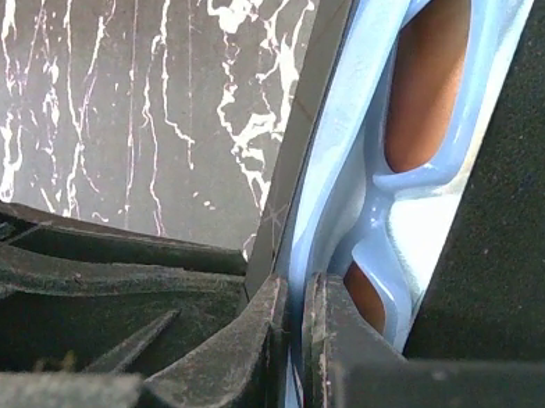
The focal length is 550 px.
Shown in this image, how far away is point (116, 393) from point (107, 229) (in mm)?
152

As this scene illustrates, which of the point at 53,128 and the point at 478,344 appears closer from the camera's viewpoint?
the point at 478,344

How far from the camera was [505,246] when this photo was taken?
0.127m

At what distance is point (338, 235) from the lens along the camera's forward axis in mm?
146

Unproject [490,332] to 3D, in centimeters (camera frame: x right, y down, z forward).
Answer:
(5.3, 3.2, 12.9)

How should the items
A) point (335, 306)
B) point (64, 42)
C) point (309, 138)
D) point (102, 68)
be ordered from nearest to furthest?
point (335, 306) < point (309, 138) < point (102, 68) < point (64, 42)

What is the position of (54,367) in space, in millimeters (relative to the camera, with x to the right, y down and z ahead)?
(-55, 41, 143)

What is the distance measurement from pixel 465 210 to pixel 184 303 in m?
0.083

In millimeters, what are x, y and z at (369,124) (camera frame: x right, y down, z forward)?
(24, -20, 137)

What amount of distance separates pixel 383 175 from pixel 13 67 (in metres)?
0.270

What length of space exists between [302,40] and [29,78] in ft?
0.641

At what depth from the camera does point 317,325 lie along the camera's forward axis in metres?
0.107

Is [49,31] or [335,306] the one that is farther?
[49,31]

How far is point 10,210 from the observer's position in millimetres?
162

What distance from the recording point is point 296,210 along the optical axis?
0.138 metres

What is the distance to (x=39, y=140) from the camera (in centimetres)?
30.9

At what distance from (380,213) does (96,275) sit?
0.076 meters

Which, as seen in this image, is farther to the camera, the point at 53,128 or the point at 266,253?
the point at 53,128

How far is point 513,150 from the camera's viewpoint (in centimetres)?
12.5

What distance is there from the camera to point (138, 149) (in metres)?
0.248

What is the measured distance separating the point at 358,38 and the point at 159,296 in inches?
3.44

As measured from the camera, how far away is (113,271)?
0.487 ft

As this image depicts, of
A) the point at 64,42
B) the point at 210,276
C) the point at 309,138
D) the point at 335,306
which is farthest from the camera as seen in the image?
the point at 64,42
